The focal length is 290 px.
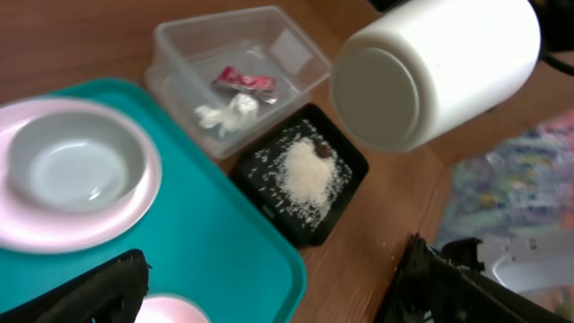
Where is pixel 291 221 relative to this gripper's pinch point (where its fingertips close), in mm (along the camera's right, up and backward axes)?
(6, -62, -379)

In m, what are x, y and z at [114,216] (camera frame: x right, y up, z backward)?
(-0.196, -0.061, -0.326)

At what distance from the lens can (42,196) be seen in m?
0.30

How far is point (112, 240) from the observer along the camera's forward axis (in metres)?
0.32

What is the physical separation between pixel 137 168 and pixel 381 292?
439mm

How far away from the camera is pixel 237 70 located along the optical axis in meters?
0.58

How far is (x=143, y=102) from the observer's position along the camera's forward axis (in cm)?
42.1

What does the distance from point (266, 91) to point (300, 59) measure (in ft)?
0.38

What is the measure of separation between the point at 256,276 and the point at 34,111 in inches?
13.01

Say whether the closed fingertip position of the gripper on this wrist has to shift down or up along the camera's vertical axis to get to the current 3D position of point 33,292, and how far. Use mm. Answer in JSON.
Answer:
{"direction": "down", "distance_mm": 87}

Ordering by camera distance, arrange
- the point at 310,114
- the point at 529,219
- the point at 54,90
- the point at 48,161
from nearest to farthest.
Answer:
the point at 48,161 < the point at 54,90 < the point at 310,114 < the point at 529,219

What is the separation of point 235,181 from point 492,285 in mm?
392

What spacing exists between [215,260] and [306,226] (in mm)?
167

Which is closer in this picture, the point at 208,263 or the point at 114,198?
the point at 114,198

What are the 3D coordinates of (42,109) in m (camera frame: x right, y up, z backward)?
(-0.280, 0.061, -0.329)

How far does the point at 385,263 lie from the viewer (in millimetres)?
548

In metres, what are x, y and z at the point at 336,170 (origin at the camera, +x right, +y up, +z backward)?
(0.101, -0.016, -0.603)

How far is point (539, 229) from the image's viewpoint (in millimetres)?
864

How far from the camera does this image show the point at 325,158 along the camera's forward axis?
59.9cm

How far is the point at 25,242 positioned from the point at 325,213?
0.40 m

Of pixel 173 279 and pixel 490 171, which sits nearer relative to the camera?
pixel 173 279

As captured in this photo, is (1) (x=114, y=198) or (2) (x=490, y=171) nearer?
(1) (x=114, y=198)

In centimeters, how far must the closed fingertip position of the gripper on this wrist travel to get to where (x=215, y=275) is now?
30.6

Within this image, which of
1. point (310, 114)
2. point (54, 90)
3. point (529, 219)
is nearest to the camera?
point (54, 90)

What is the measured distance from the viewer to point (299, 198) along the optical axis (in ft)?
1.66

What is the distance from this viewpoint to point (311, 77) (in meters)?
0.62

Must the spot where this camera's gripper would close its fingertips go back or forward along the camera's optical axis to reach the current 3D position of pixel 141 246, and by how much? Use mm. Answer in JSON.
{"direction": "forward", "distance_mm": 241}
